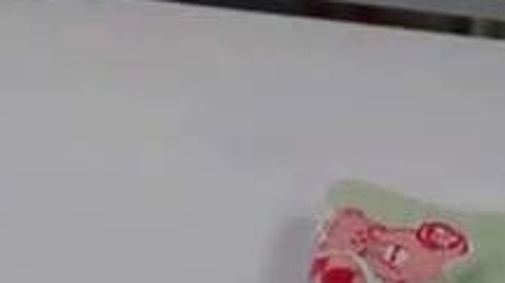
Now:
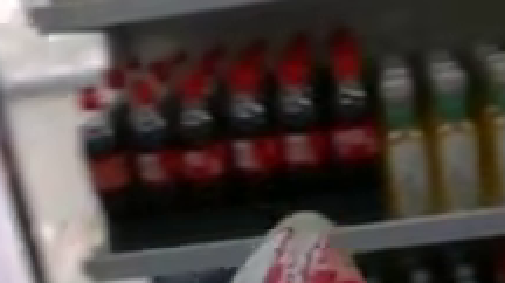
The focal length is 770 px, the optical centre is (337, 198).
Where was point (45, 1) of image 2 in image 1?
out of view
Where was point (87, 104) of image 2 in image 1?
out of view
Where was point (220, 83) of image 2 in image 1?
out of view
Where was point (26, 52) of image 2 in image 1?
out of view
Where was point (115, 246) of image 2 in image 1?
out of view
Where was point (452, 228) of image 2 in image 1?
out of view
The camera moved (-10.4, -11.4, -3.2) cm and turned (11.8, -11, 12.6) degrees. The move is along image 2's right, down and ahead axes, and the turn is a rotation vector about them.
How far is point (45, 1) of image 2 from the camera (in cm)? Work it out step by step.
In image 1: out of view, so can't triangulate
Estimated depth ≈ 106.0 cm
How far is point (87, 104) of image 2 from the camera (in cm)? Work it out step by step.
In image 1: out of view, so can't triangulate
Estimated depth ≈ 110.5 cm
